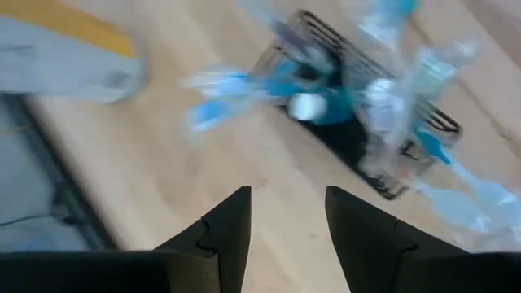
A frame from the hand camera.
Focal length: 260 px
the basket at 357,122 offset from the fingertips along pointing direction: 7.3 in
the basket at 357,122 left/right from fingers: Right by 3.7 in
